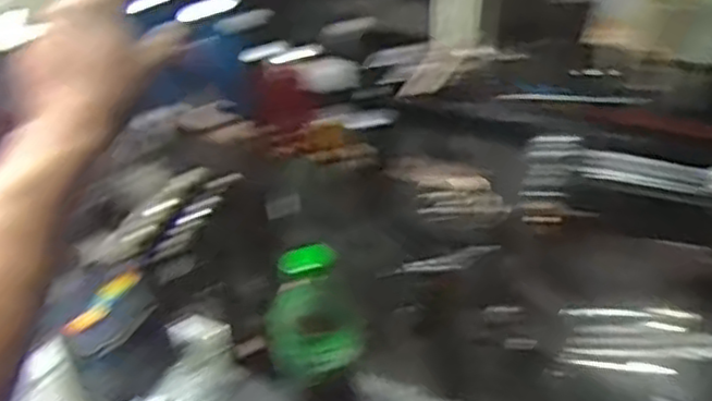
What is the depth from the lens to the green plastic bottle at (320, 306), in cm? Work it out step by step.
Edges: (313, 242), (312, 386)
Actual span parallel to the image plane: about 13.5 cm
Apparent span = sqrt((313 - 312)^2 + (386 - 242)^2) = 144 px
Focal length: about 770 px
Distance from the camera = focal length * actual span / apparent span = 770 * 13.5 / 144 = 72.2 cm
